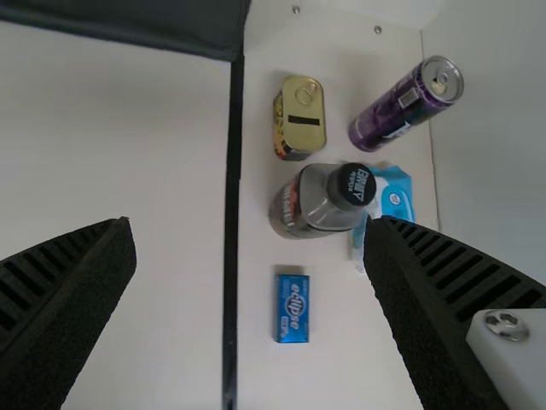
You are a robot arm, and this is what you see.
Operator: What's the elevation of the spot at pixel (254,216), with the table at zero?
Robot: roughly 0 inches
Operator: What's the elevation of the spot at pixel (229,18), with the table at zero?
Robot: roughly 3 inches
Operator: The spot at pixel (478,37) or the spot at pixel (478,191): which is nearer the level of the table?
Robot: the spot at pixel (478,191)
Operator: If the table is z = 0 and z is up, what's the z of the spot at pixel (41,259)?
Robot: roughly 12 inches
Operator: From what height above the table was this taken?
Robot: roughly 16 inches
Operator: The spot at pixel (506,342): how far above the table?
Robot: roughly 14 inches
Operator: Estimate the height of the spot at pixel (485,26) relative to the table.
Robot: roughly 4 inches
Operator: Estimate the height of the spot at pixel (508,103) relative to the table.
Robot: roughly 5 inches
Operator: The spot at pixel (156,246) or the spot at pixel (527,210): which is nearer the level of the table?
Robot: the spot at pixel (156,246)
